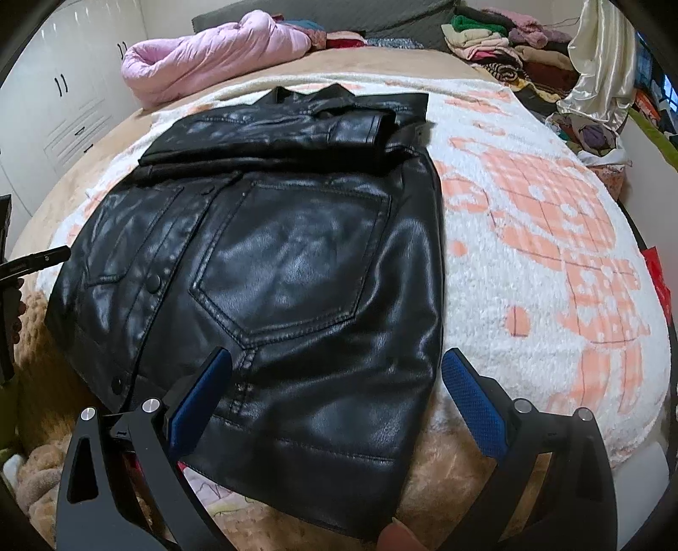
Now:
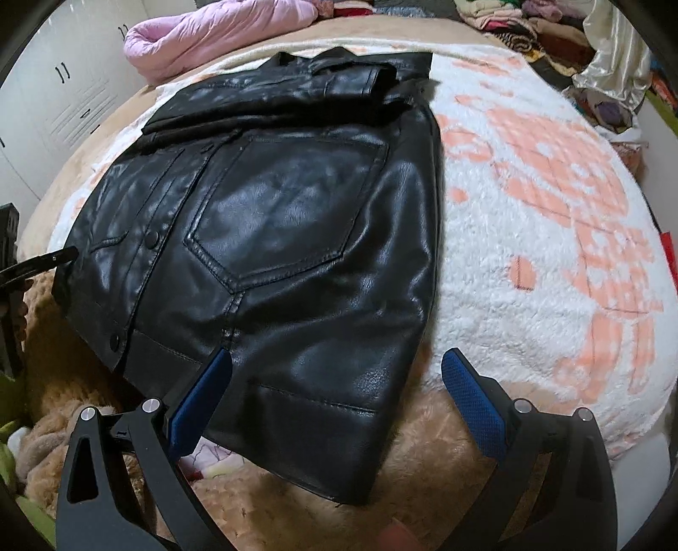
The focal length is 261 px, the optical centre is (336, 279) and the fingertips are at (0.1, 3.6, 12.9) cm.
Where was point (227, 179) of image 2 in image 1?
[231, 226]
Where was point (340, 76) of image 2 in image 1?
[342, 121]
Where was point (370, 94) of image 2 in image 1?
[374, 143]
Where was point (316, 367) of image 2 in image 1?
[334, 423]
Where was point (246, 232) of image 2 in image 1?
[254, 285]
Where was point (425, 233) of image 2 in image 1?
[432, 294]
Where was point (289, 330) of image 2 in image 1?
[304, 386]
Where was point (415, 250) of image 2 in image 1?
[423, 310]
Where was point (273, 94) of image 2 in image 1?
[274, 137]
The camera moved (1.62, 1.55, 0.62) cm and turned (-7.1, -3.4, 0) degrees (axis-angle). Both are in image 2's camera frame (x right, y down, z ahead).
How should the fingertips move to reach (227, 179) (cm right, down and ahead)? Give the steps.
Same point in image 1: (231, 226)
Lens distortion: too large to triangulate
Estimated depth ≈ 19.4 cm
Right of the camera ≈ -9.2 cm
Down from the camera ≈ -8.5 cm
From the fingertips = (right, down, depth) - fingertips = (-9.2, -8.5, 19.4) - (0.1, 3.6, 12.9) = (-9.3, -12.1, 6.5) cm
Would the fingertips close on that exact spot? no
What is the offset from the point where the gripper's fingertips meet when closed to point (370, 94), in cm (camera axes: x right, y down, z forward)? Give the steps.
Same point in image 1: (374, 143)
Lens distortion: too large to triangulate
Estimated depth ≈ 19.1 cm
Right of the camera ≈ 3.1 cm
Down from the camera ≈ -16.8 cm
From the fingertips = (right, down, depth) - fingertips = (3.1, -16.8, 19.1) - (0.1, 3.6, 12.9) = (3.0, -20.4, 6.2) cm
Would the fingertips close on that exact spot? no
